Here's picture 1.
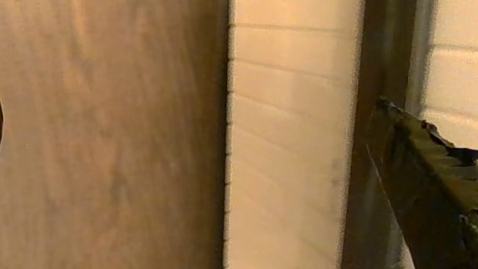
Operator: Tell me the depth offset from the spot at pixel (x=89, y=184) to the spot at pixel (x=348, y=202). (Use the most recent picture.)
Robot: approximately -21.7 centimeters
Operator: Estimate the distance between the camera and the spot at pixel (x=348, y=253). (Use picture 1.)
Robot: approximately 20.3 centimeters
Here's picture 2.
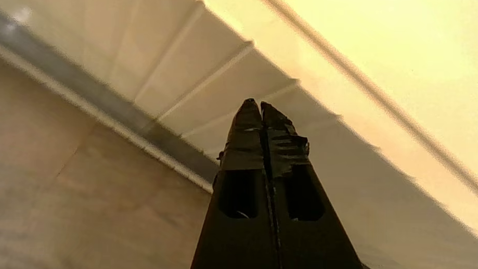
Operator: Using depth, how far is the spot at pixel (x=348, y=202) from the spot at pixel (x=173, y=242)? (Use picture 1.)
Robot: approximately 30.1 centimeters
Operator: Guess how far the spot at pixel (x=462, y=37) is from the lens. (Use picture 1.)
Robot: approximately 16.4 centimeters
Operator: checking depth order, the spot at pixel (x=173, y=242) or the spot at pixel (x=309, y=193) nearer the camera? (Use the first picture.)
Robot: the spot at pixel (x=309, y=193)
